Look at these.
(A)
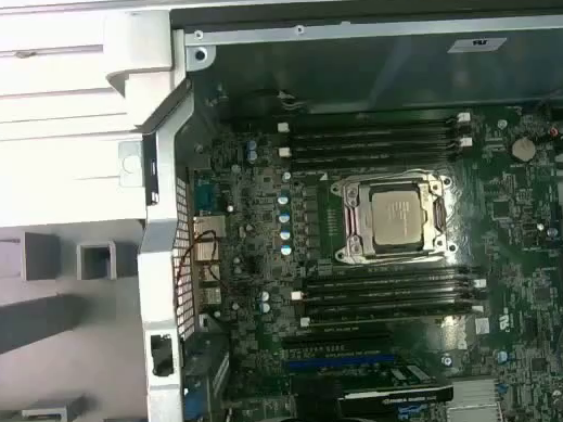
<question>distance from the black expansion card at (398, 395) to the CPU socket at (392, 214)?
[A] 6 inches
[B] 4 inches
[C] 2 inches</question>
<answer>A</answer>
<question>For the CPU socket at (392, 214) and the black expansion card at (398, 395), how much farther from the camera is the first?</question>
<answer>3 inches.</answer>
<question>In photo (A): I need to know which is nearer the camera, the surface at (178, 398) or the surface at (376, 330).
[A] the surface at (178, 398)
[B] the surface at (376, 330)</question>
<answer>A</answer>
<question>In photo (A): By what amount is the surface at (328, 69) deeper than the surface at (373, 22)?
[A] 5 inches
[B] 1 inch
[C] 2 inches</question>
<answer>C</answer>
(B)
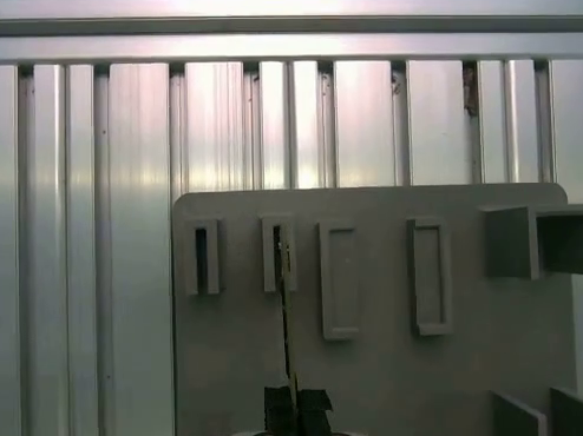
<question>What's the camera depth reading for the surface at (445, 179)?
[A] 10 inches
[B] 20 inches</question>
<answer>A</answer>
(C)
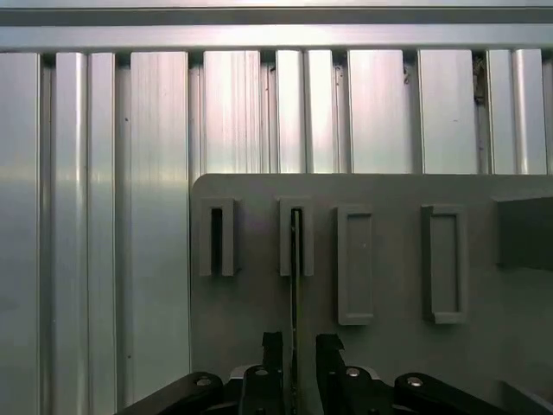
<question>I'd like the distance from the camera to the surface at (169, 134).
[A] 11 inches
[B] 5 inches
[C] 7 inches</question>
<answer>C</answer>
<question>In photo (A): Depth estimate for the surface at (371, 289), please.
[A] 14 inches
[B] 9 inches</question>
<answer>A</answer>
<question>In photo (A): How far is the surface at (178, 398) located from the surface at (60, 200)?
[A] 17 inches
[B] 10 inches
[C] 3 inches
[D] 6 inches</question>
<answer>B</answer>
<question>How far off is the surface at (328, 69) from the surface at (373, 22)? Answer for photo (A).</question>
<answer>2 inches.</answer>
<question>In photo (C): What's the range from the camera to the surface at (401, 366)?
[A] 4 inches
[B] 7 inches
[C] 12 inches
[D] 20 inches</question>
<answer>B</answer>
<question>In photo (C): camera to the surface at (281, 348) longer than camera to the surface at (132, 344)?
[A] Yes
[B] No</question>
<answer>B</answer>
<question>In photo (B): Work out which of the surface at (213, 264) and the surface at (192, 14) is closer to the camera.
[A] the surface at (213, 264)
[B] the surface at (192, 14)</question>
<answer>A</answer>
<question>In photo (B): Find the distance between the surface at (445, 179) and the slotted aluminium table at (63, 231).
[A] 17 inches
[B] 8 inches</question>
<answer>B</answer>
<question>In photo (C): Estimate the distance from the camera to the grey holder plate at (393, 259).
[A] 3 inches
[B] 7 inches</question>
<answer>B</answer>
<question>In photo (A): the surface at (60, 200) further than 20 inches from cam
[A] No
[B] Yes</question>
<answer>A</answer>
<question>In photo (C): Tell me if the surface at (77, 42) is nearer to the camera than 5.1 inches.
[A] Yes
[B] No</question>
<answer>B</answer>
